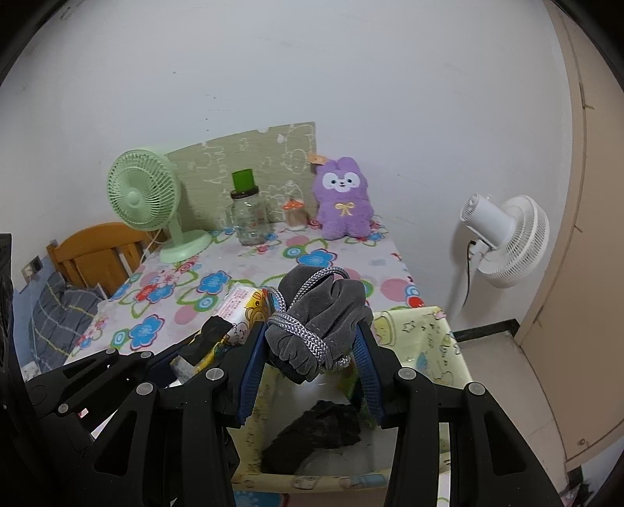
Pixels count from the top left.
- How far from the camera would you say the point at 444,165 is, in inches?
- about 23.7 inches
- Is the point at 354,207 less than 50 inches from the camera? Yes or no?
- yes
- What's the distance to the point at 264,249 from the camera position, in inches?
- about 22.8 inches
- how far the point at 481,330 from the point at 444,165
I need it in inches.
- about 36.6 inches
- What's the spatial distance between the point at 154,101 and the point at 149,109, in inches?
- about 1.4 inches
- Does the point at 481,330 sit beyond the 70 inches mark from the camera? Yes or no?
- no
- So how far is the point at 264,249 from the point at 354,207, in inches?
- about 9.5 inches
